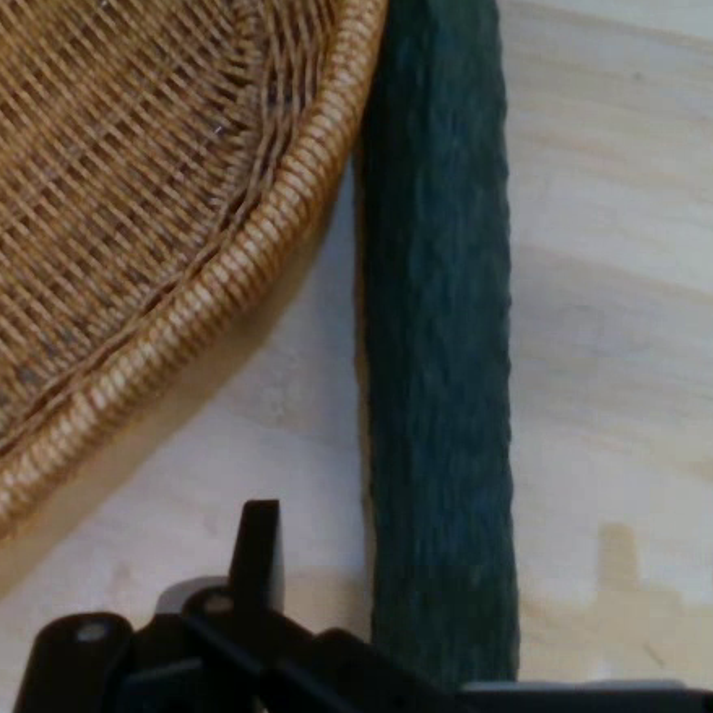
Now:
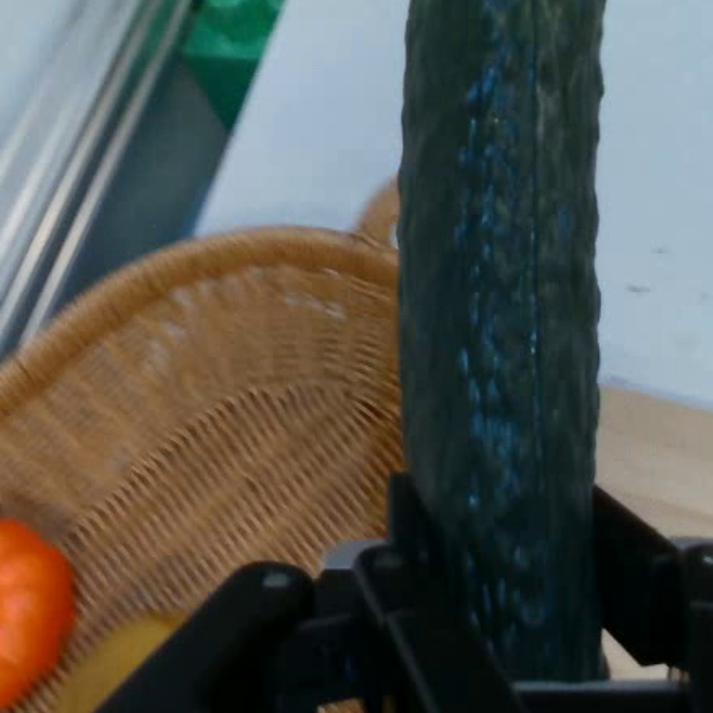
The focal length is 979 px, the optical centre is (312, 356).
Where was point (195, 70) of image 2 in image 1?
out of view
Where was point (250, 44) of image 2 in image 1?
out of view
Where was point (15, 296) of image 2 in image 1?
out of view
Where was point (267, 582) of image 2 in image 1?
on the gripper
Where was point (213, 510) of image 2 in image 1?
out of view
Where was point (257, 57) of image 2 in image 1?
out of view
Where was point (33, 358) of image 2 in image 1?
out of view
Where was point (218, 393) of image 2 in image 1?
out of view
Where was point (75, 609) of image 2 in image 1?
out of view
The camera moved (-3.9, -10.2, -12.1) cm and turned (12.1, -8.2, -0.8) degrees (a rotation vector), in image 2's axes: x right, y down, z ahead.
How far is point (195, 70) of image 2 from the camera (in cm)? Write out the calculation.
Match in image 1: out of view, so can't triangulate
Estimated depth ≈ 76.5 cm
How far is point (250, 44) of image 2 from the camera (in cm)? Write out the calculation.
Match in image 1: out of view, so can't triangulate
Estimated depth ≈ 73.9 cm
